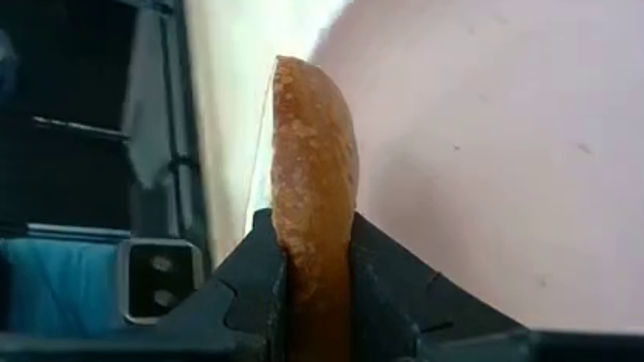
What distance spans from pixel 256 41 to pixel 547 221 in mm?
194

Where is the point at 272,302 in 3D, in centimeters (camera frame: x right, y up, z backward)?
(-0.7, -1.6, -6.9)

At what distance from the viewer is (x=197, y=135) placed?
325mm

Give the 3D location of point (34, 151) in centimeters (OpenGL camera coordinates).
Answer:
(-139.1, 13.9, -226.9)

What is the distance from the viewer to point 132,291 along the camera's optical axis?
0.805 feet

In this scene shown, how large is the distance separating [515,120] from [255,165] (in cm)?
14.6

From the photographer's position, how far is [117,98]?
2.609 m

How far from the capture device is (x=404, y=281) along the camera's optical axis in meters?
0.076

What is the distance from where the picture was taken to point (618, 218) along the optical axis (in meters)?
0.136

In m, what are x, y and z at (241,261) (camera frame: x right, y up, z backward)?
(-0.013, -0.013, -0.080)

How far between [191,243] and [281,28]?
0.128 m

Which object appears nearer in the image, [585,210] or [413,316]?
[413,316]

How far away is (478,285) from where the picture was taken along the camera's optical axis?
0.162 m

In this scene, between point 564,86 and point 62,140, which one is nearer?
point 564,86

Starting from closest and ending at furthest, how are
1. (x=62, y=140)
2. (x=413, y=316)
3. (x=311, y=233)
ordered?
(x=413, y=316) → (x=311, y=233) → (x=62, y=140)

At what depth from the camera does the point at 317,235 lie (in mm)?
92

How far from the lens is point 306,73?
10.6cm

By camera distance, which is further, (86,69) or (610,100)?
(86,69)

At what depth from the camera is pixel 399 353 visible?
69 millimetres

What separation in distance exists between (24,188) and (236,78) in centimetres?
230.9

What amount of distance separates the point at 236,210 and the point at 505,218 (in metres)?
0.158

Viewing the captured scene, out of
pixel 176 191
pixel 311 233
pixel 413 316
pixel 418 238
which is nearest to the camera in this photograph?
pixel 413 316
